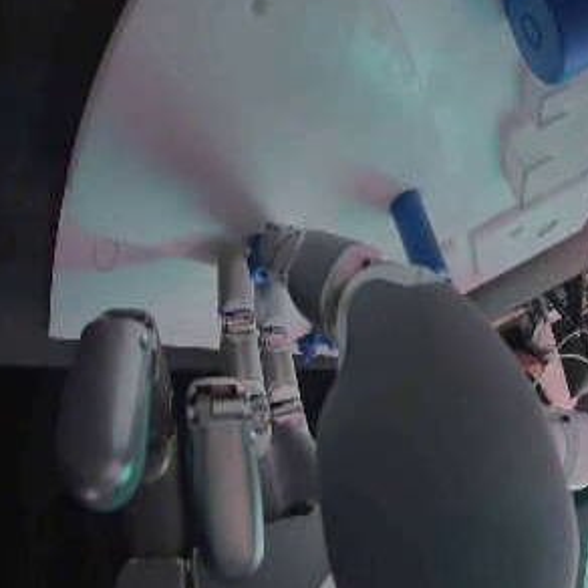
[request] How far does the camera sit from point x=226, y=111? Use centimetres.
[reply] Depth: 8.5 cm.
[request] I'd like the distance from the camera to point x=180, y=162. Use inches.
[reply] Close to 3.7 in.
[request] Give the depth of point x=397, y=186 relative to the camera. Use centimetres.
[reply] Looks like 13.3 cm.
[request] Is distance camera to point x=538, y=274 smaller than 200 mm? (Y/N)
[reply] N
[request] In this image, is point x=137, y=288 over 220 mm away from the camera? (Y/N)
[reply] N
